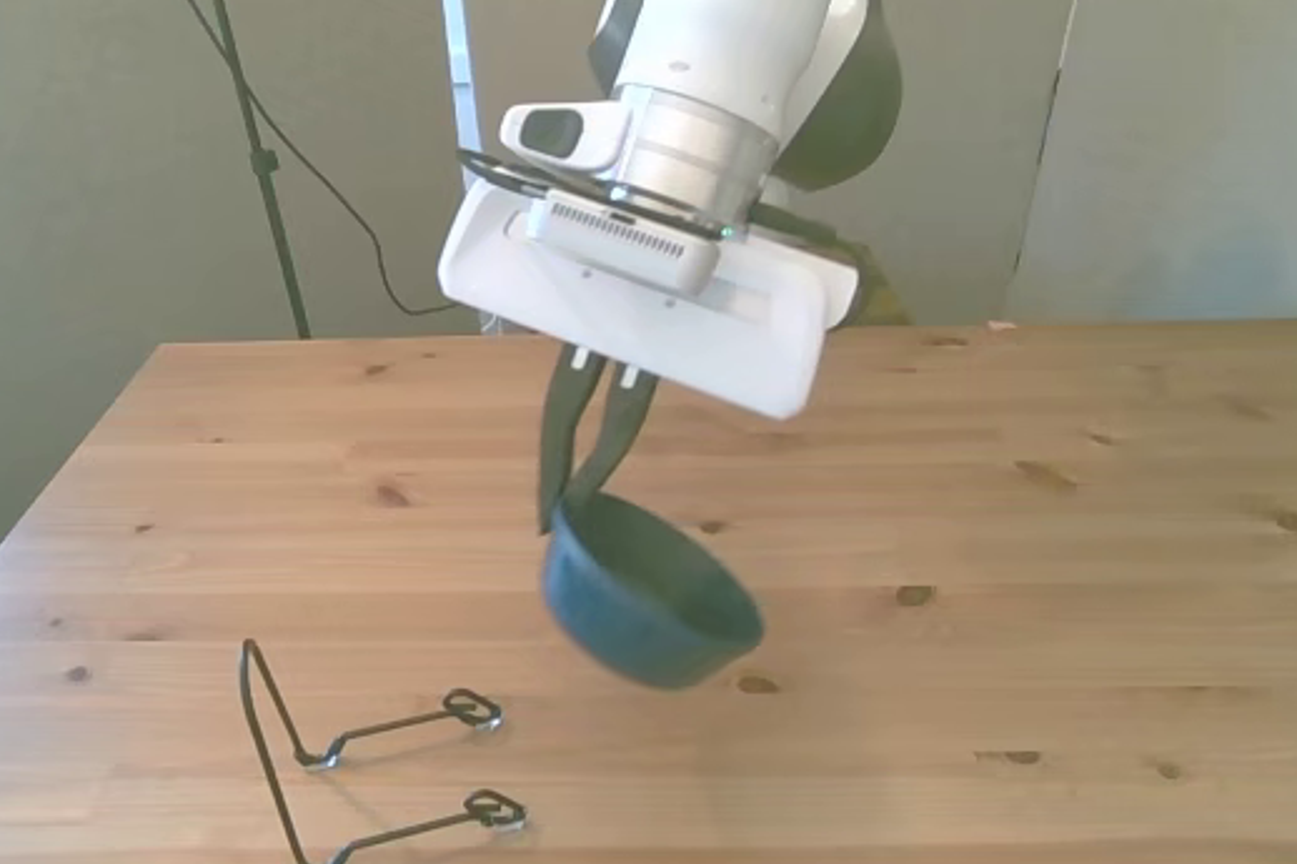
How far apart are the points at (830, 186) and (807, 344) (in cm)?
15.8
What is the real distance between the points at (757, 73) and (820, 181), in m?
0.130
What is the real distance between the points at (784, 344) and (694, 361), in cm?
4.4
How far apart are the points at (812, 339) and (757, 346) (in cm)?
2.6
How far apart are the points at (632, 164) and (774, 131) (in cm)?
7.1
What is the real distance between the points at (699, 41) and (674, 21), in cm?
1.7
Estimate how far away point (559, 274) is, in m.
0.489
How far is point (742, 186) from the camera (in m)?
0.460
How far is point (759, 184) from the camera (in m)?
0.471
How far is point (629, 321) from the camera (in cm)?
48.0
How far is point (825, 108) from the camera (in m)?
0.538
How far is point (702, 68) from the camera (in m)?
0.445
